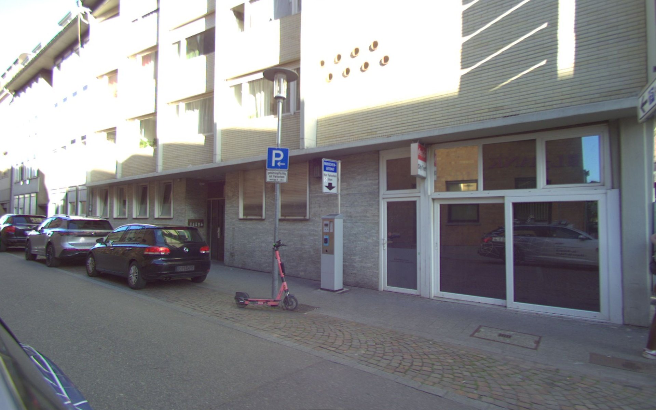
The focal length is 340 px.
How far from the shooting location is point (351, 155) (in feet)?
26.1

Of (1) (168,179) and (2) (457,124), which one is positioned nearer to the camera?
(2) (457,124)

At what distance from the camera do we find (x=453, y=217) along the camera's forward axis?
6.72 meters

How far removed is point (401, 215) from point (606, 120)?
3718mm

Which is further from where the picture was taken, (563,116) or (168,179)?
(168,179)

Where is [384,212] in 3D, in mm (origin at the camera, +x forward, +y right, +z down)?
(7475, 1351, 190)

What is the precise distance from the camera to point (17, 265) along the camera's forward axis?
11212mm

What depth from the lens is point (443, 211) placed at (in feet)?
22.4

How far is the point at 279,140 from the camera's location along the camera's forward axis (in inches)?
372

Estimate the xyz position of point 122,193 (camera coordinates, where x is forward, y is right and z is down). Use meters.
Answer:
(16.51, -9.70, -0.48)

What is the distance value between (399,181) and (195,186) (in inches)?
348

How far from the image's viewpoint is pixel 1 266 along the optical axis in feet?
35.3

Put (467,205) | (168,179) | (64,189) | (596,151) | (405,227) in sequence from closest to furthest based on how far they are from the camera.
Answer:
(596,151) → (467,205) → (405,227) → (168,179) → (64,189)

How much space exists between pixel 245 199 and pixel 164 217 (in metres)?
5.08

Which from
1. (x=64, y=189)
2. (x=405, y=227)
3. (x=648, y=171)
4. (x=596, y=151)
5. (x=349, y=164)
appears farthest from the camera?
(x=64, y=189)

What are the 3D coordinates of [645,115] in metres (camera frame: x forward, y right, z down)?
(4.08, 3.86, -1.02)

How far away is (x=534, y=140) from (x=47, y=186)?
94.8 ft

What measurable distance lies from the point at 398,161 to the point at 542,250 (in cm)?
727

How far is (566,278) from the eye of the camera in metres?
9.36

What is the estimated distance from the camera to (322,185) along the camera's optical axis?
24.1 ft

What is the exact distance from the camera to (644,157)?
496cm

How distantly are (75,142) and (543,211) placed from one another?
74.4 ft

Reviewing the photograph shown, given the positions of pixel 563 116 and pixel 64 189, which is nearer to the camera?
pixel 563 116
